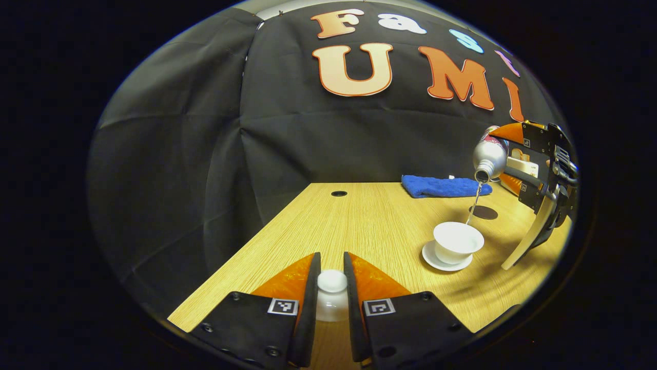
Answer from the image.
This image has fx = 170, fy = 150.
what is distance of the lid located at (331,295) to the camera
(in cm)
Maybe 8.6 centimeters.

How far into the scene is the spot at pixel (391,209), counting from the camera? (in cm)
It's roughly 42.5 centimeters from the lens.

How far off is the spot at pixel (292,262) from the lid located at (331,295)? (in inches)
Straight line: 6.8 inches.

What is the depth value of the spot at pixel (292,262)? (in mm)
Somewhere near 237 millimeters.

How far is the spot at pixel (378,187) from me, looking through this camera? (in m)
0.600 meters, roughly.

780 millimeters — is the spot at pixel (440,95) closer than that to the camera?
yes

